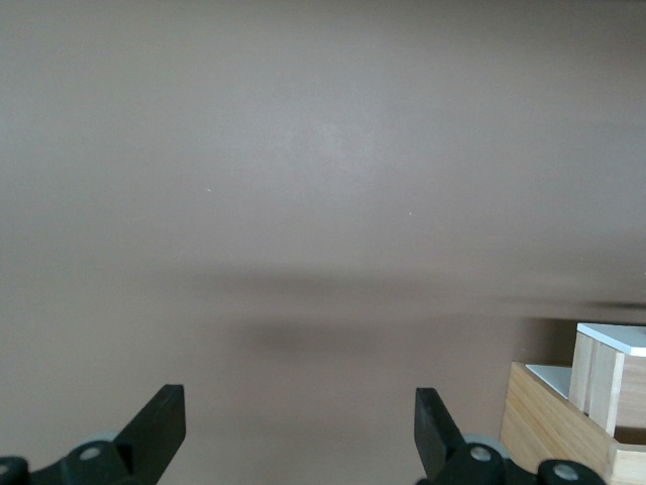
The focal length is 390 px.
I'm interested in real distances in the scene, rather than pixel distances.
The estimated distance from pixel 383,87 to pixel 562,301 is 39.6 centimeters.
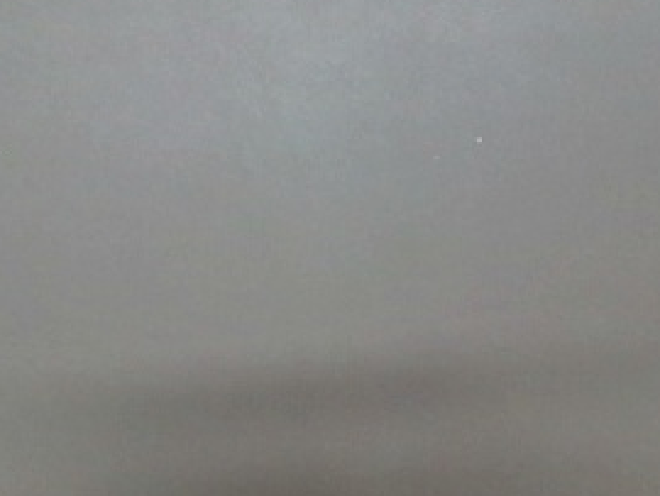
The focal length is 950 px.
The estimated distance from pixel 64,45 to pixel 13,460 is 24.2 centimeters.
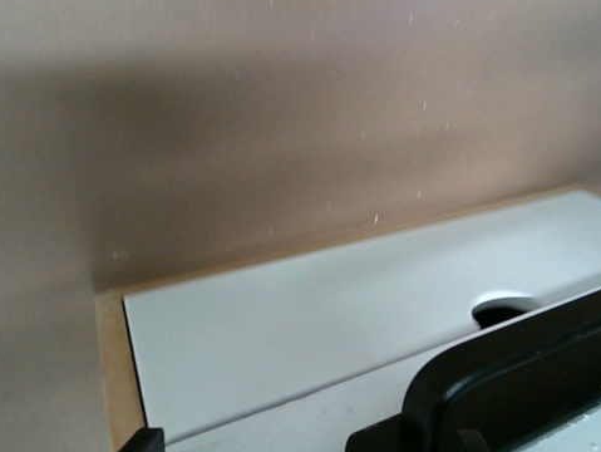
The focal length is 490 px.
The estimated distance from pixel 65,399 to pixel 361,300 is 17.1 centimeters.
